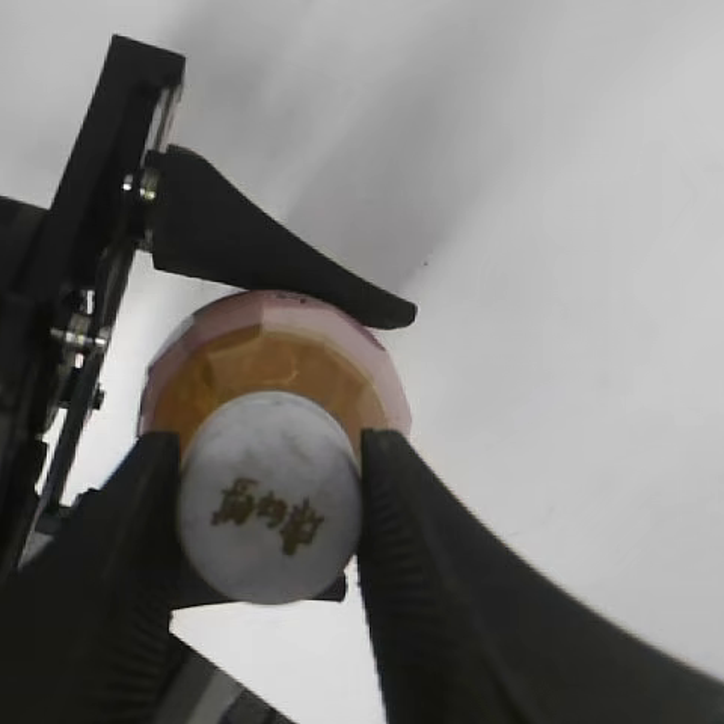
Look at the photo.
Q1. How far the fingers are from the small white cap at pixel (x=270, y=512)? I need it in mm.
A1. 13

